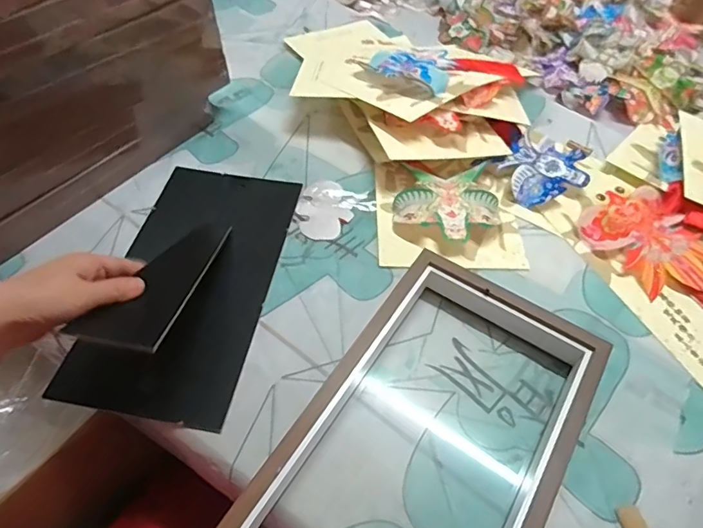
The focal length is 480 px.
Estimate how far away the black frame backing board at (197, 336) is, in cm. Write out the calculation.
Opposite edges: (212, 171), (132, 414)
Actual size ≈ 27.4 cm
Size in pixels = sqrt((212 - 132)^2 + (414 - 171)^2) = 256 px
Depth = focal length * actual size / size in pixels = 480 * 27.4 / 256 = 51.4 cm
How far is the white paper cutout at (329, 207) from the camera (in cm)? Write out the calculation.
Opposite edges: (295, 210), (375, 210)
Actual size ≈ 10.0 cm
Size in pixels = 375 - 295 = 80 px
Depth = focal length * actual size / size in pixels = 480 * 10.0 / 80 = 60.0 cm
